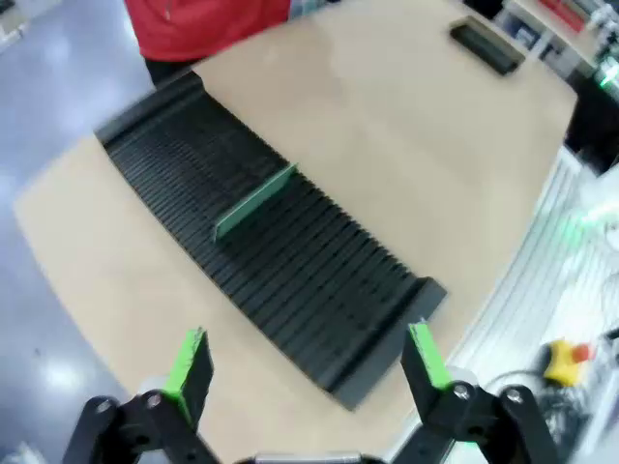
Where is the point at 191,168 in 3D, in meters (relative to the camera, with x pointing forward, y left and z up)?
(0.431, 0.153, 0.089)

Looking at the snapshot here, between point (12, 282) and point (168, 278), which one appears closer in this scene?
point (168, 278)

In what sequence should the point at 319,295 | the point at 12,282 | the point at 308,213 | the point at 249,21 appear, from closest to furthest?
1. the point at 319,295
2. the point at 308,213
3. the point at 249,21
4. the point at 12,282

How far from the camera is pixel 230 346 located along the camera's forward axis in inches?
14.39

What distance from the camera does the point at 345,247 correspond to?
416 mm

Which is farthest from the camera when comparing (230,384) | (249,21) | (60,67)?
(60,67)

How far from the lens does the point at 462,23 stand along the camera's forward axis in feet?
2.37

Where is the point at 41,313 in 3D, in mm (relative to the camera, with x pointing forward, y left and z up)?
(1115, 1098, -313)

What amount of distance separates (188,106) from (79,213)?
0.715ft

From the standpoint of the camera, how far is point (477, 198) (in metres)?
0.51

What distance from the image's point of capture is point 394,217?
1.541ft

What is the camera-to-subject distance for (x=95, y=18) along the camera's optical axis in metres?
1.83

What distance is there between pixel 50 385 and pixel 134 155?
3.914 feet

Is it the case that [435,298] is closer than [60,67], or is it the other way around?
[435,298]

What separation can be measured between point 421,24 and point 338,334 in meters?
0.75

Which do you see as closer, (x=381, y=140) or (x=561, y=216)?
(x=381, y=140)

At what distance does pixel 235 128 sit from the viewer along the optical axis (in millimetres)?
466

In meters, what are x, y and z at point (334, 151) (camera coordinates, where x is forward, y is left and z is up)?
(0.501, -0.037, 0.126)

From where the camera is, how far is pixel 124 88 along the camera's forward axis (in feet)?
5.21

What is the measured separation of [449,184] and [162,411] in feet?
1.68

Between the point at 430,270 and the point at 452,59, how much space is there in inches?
20.29

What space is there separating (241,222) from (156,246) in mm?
111

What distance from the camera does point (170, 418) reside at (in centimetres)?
8.5
